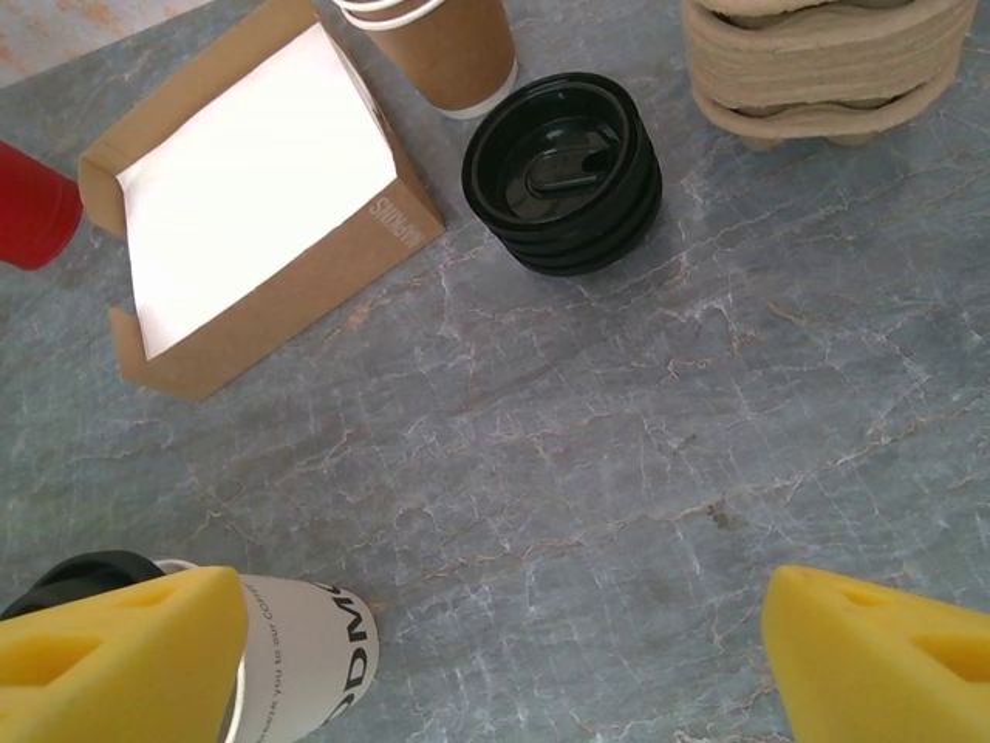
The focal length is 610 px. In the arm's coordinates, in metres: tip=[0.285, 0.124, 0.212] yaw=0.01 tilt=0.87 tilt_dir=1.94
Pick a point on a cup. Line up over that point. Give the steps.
Cup: at (452, 47)
Going straight down, the gripper lands at: (673, 585)
Error right in the picture ≈ -0.082 m
Error up in the picture ≈ 0.279 m
Picture right, in the arm's axes = (cos(yaw), sin(yaw)) = (cos(0.01), sin(0.01)) = (1.000, 0.010)
Picture up, in the arm's axes = (-sin(yaw), cos(yaw)) = (-0.010, 1.000)
Move = error right × picture right + error up × picture up = -0.082 × (1.000, 0.010) + 0.279 × (-0.010, 1.000) = (-0.085, 0.278) m
New position = tip + move = (0.285, 0.124) + (-0.085, 0.278) = (0.200, 0.402) m
Distance to move = √((-0.085)² + 0.278²) = 0.291 m
Lined up before the move (within 0.02 m)? 0.291 ≥ 0.02, so no
